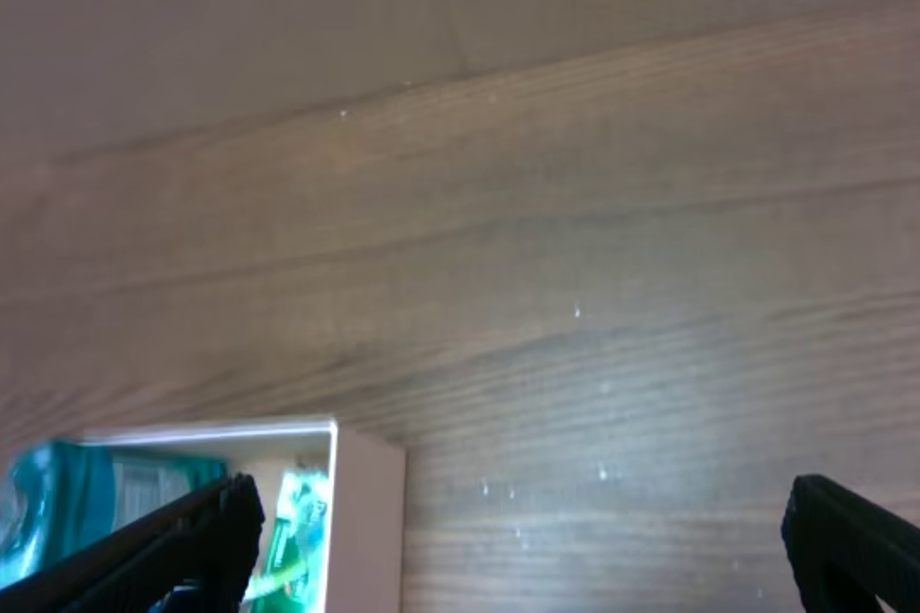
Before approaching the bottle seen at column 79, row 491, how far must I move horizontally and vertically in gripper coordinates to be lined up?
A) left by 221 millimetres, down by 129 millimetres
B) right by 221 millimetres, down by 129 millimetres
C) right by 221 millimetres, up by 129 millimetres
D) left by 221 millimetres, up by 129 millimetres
A
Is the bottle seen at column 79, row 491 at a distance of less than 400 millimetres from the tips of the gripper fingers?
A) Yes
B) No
A
